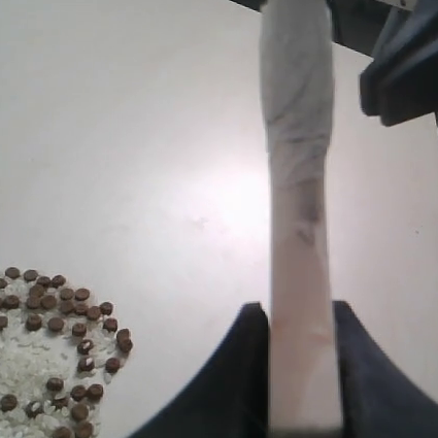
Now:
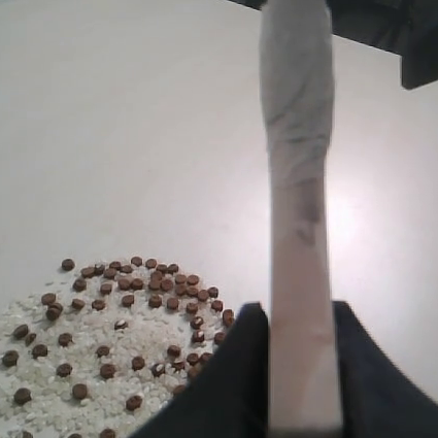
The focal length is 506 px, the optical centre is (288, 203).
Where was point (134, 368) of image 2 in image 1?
[3, 409]
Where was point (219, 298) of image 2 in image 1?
[113, 315]
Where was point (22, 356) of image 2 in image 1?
out of view
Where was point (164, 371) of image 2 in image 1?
[41, 410]
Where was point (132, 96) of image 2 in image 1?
[17, 71]
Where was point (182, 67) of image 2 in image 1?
[81, 40]
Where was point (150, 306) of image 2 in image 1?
[28, 329]
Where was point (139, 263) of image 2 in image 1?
[16, 275]
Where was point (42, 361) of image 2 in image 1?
out of view
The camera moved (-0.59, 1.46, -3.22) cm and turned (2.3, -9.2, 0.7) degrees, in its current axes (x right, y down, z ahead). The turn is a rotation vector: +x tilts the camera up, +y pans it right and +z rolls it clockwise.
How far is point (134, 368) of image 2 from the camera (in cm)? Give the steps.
Match in image 1: (3, 409)
Lens distortion: small
With the camera's turn undone = (3, 409) rotated by (-2.3, 9.2, -0.7) degrees = (101, 420)
Disparity in y = 420 - 368 = 52 px
Pixels from centre = 420 - 203 = 217 px
Depth = (focal length * move down - pixels from centre * move ahead) / disparity = (506 * 1.46 - 217 * (-3.22)) / 52 = (738.76 - (-698.74)) / 52 = 1437.5 / 52 = 27.6 cm
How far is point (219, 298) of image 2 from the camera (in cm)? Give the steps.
Match in image 1: (113, 315)
Lens distortion: small
With the camera's turn undone = (113, 315) rotated by (-2.3, 9.2, -0.7) degrees = (200, 333)
Disparity in y = 333 - 298 = 35 px
Pixels from centre = 333 - 203 = 130 px
Depth = (focal length * move down - pixels from centre * move ahead) / disparity = (506 * 1.46 - 130 * (-3.22)) / 35 = (738.76 - (-418.6)) / 35 = 1157.36 / 35 = 33.1 cm
